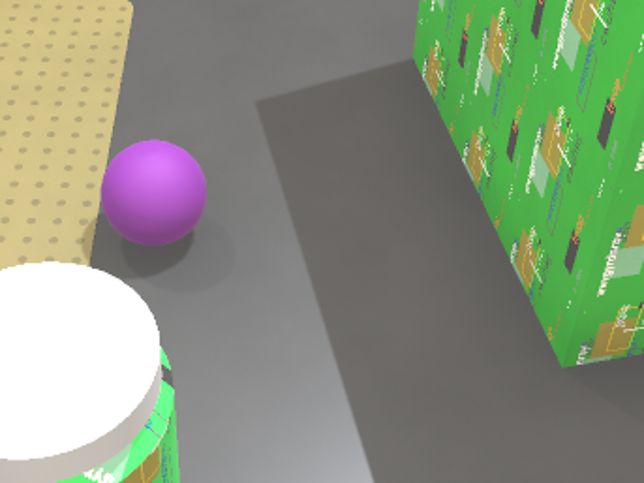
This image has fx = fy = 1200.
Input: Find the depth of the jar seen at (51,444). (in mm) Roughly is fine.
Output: 285 mm
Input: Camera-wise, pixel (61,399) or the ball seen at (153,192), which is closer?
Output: Pixel (61,399)
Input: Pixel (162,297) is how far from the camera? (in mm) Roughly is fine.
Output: 476 mm
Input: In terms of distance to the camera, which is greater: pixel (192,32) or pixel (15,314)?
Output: Pixel (192,32)
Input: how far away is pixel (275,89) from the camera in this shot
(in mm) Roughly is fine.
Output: 569 mm
